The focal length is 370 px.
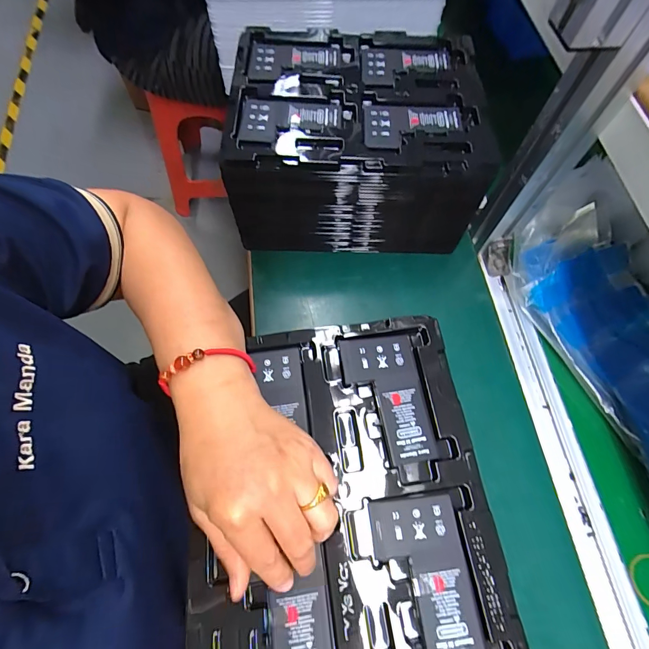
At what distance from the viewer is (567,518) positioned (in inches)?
14.67

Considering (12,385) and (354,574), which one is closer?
(12,385)

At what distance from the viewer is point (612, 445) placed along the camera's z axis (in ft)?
1.316

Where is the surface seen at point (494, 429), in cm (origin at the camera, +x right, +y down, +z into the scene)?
(18.8, 11.6, 40.9)

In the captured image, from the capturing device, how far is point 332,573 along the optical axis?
0.256 metres

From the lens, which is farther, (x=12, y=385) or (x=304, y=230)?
(x=304, y=230)

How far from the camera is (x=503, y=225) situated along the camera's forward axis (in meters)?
0.441

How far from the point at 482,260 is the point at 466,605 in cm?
38.2

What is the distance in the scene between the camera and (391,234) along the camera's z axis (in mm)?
461

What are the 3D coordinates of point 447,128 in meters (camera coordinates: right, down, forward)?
(0.128, -0.204, 0.387)

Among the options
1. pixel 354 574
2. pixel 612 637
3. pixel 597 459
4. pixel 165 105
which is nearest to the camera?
pixel 354 574

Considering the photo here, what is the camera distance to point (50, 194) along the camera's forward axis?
27.2 cm

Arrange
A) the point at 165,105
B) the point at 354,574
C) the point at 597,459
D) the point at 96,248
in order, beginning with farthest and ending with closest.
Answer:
the point at 165,105 → the point at 597,459 → the point at 96,248 → the point at 354,574

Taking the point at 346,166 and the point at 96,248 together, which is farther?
the point at 346,166

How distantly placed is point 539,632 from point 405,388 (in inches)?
10.02

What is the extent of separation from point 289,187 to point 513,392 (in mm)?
343

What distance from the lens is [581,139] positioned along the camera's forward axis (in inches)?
13.27

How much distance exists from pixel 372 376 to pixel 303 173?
0.213m

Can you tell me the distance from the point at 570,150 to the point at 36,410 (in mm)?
470

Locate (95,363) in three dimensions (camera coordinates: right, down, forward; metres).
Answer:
(-0.167, 0.029, 0.270)

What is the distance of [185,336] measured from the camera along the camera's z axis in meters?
0.270

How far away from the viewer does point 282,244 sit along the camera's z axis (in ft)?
1.564

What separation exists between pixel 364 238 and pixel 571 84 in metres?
0.240
